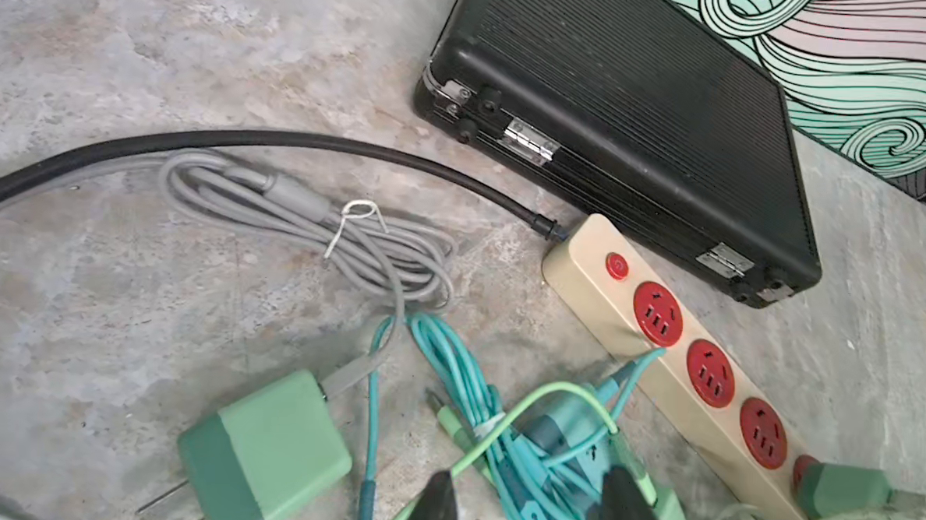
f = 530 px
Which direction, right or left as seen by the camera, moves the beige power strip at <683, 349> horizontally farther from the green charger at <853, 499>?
Left.
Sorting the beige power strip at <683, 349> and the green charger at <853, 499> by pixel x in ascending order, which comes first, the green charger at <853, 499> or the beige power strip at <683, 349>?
The beige power strip.
